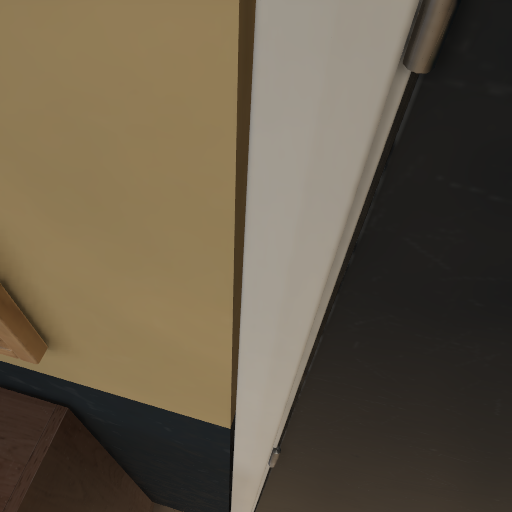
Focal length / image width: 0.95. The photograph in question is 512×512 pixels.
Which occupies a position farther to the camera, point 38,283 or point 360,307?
point 38,283

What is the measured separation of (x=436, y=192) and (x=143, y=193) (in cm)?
14.6

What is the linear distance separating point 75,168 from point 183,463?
746mm

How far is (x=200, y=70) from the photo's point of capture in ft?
0.61

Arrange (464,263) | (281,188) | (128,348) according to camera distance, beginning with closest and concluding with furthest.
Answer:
(281,188) < (464,263) < (128,348)

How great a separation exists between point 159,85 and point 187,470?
872mm

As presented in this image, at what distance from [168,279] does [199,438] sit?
0.43 meters

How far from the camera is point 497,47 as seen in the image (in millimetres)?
165

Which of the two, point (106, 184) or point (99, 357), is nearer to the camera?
point (106, 184)

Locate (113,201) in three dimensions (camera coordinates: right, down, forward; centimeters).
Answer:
(-7.9, -3.0, 27.2)

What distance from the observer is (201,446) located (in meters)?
0.72

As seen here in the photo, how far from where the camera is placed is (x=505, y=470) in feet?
1.64

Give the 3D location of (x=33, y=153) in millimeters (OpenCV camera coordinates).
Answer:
(-117, -54, 256)

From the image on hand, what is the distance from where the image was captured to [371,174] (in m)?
0.22

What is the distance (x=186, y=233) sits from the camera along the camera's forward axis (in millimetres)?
278

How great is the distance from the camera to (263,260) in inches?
10.99

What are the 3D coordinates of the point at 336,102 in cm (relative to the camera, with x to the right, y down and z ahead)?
(3.0, -5.7, 18.2)

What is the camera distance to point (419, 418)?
449 millimetres

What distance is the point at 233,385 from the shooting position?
19.27 inches

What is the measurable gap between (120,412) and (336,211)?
1.834ft

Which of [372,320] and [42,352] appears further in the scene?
[42,352]

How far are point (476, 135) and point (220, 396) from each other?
0.38m

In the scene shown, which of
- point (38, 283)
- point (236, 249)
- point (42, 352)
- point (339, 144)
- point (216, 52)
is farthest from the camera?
point (42, 352)
